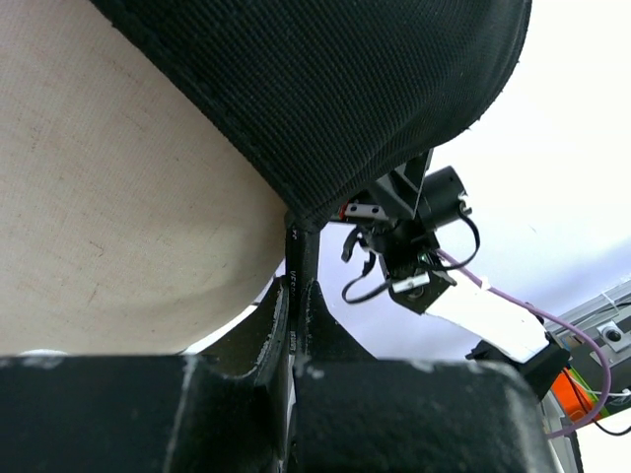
Q1. What's the z-distance of pixel [574, 346] from the camera? In cm, please. Round it. Leave out the unit.
A1. 82

Q2. Estimate the distance between the camera and pixel [37, 156]. In cm, please. Round it. Leave out the unit.
A2. 10

Q3. Pixel [62, 38] from pixel [387, 342], distance? In cm, please. Round it. Leave out the unit.
A3. 90

Q4. Estimate how far pixel [518, 148] lies from pixel [385, 252] in the physical scene. In cm, please. Round it. Leave out the unit.
A4. 48

Q5. Work out how far pixel [385, 252] is from the camera's viewpoint. In cm, please. Round it. Leave out the unit.
A5. 42

Q6. Depth of pixel [62, 38] from the viewer? In cm, please. Round it. Leave out the unit.
A6. 9

Q7. distance between pixel [281, 69] and pixel [574, 346]? In cm, please. Round it. Leave out the unit.
A7. 96

